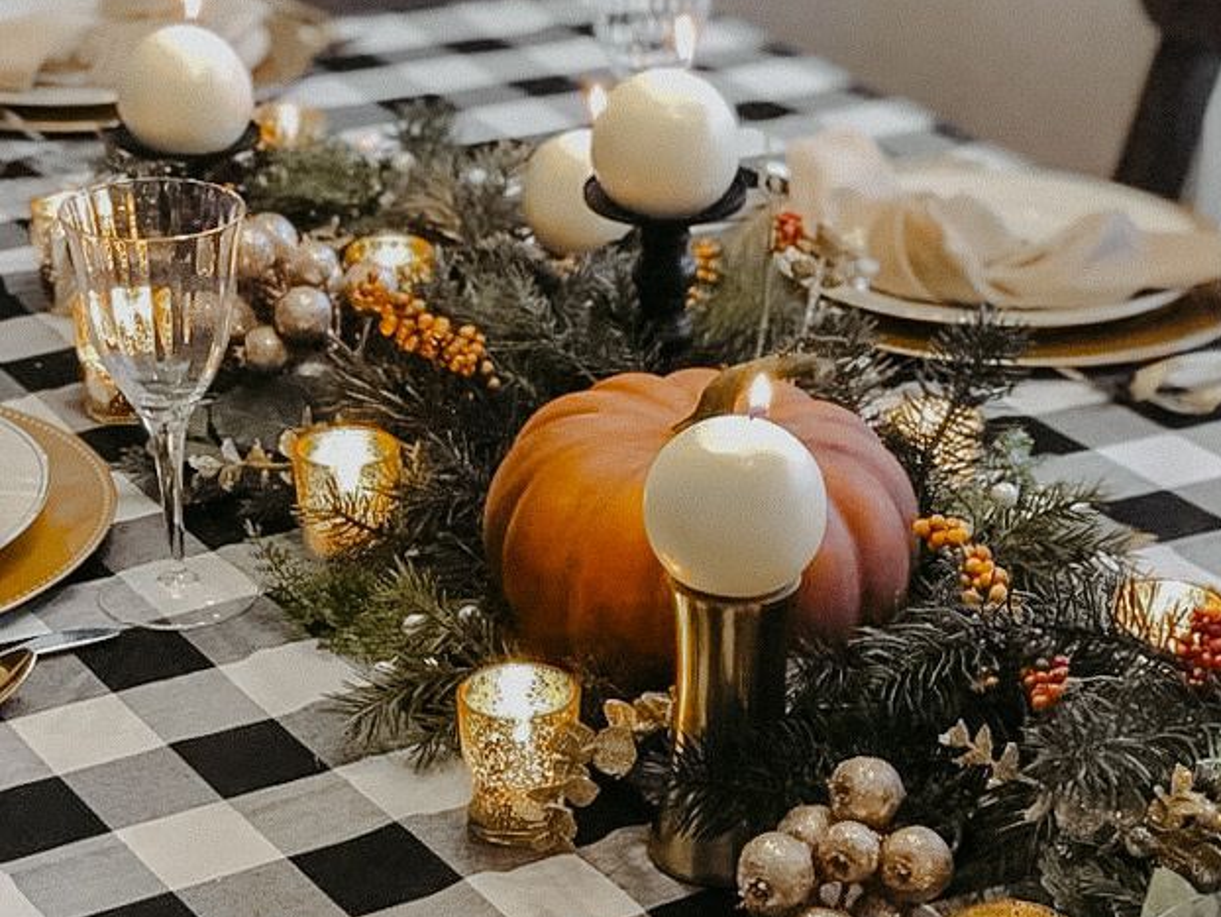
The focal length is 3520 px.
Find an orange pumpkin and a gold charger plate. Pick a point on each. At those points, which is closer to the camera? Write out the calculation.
Orange pumpkin: pixel (607, 542), depth: about 163.1 cm
Gold charger plate: pixel (1098, 338), depth: about 205.6 cm
Depths: 163.1 < 205.6
Answer: orange pumpkin
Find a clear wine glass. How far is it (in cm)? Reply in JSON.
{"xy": [159, 356], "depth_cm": 167.2}
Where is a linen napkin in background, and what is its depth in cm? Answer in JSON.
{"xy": [982, 238], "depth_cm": 206.9}
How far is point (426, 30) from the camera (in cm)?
268.1
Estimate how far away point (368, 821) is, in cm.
158.8
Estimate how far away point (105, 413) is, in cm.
196.9
